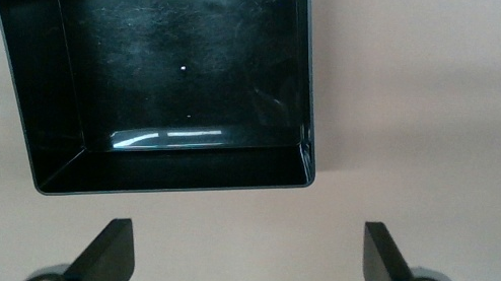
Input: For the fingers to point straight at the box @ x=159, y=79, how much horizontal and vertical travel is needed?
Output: 143 mm left / 30 mm up.
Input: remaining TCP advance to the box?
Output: 363 mm.
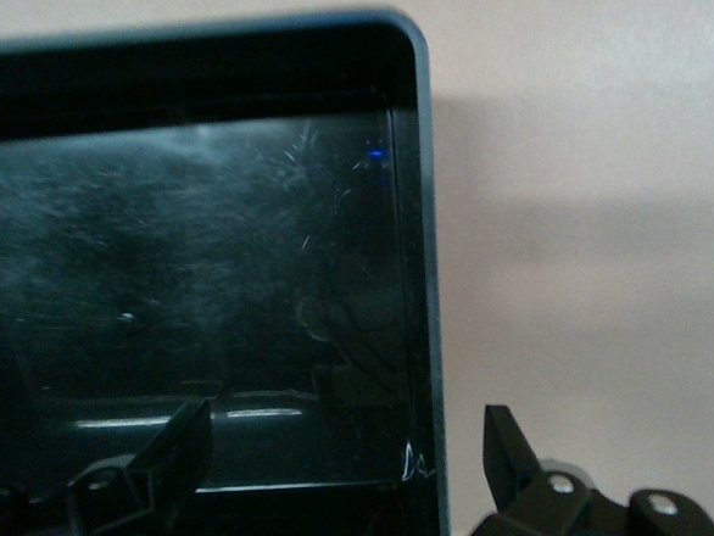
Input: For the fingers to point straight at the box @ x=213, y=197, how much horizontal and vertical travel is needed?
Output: 75 mm left / 75 mm up.
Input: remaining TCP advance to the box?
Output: 88 mm.
